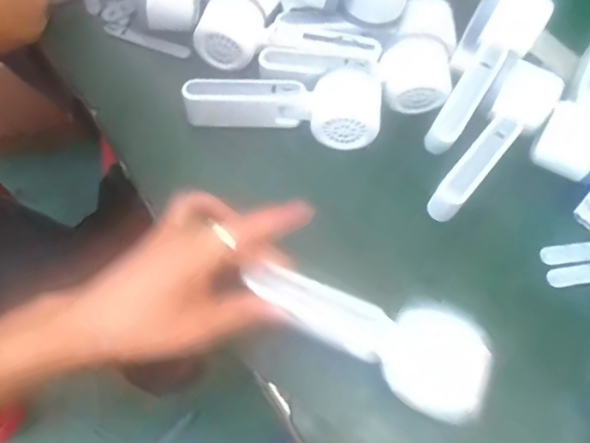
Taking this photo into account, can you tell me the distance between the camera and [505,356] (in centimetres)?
43.9

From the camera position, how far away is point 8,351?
0.345 m

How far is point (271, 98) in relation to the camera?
0.475 m

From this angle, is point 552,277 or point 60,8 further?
point 60,8

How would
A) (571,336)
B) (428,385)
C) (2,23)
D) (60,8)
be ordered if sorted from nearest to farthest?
(428,385)
(571,336)
(2,23)
(60,8)

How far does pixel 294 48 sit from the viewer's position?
0.499 metres

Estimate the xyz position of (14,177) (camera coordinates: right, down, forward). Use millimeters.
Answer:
(-608, -95, 1194)

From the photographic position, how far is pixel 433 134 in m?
0.494

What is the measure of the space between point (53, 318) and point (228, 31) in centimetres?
29.3

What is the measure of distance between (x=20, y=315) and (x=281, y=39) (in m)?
0.312

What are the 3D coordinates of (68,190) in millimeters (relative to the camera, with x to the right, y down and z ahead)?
(-527, -72, 1284)

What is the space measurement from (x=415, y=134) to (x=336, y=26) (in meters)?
0.126

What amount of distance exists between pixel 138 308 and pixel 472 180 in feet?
0.890

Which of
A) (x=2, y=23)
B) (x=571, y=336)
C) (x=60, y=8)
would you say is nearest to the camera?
(x=571, y=336)

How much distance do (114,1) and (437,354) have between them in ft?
1.465

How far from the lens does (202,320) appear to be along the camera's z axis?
1.203 feet

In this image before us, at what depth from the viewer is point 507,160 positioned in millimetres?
498

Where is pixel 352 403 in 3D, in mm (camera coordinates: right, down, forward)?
(39, 126, 409)

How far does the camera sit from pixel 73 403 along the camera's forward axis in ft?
3.485

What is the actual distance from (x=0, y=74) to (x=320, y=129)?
782 millimetres

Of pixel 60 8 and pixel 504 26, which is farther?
pixel 60 8

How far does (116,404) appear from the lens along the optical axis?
1.074m

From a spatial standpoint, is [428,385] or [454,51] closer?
[428,385]
